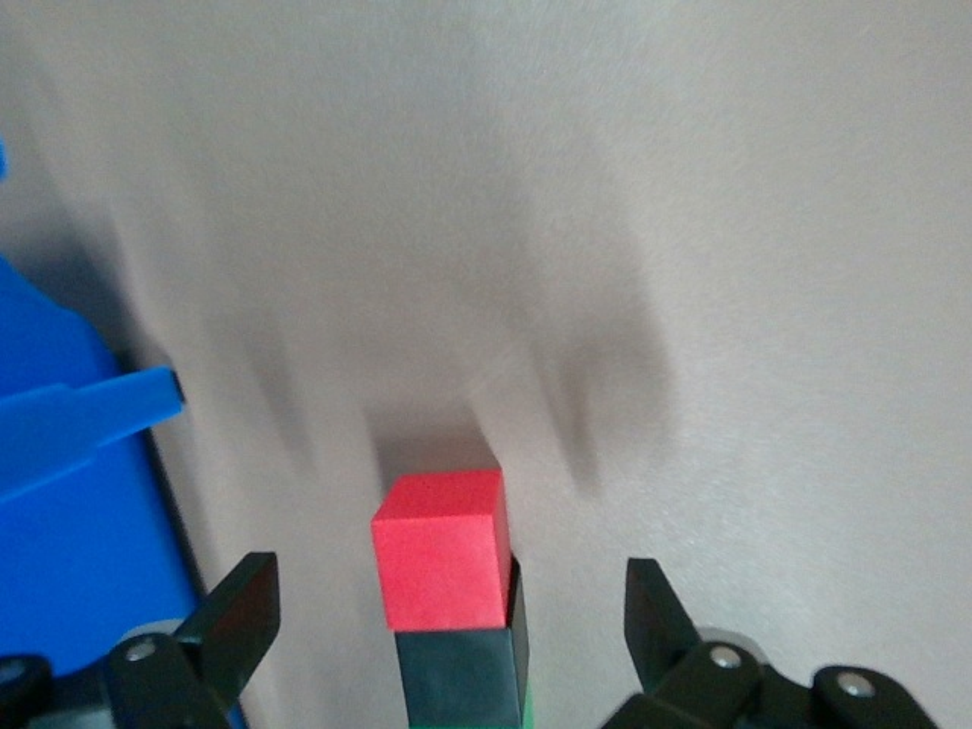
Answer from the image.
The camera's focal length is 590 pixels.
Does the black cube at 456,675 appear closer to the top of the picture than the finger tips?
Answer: no
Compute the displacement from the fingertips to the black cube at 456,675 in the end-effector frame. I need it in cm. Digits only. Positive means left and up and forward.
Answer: (-0.1, -2.1, -0.5)
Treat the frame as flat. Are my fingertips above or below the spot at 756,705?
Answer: above
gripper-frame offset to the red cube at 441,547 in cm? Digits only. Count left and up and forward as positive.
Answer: (0.3, 1.6, -0.7)
